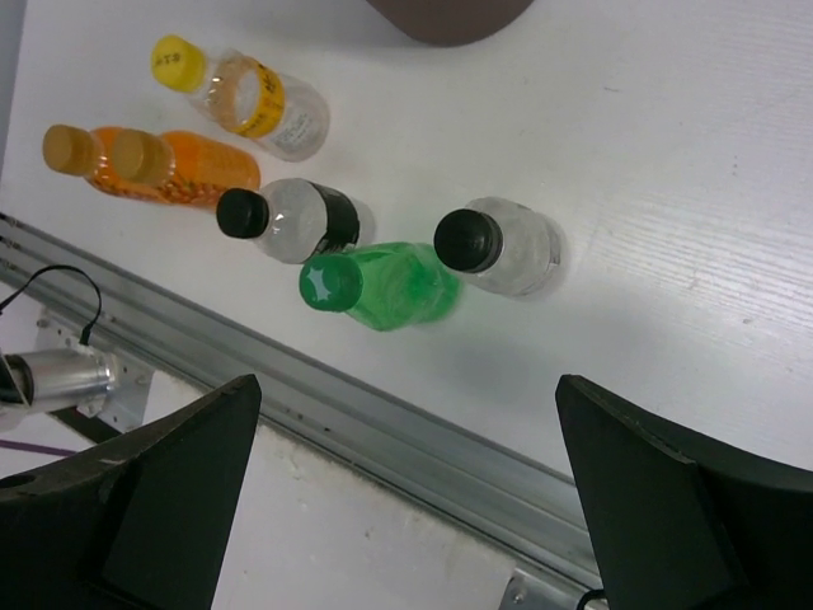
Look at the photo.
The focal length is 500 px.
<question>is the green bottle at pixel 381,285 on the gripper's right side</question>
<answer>no</answer>
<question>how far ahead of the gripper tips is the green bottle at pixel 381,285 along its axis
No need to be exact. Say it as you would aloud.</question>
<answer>twelve centimetres</answer>
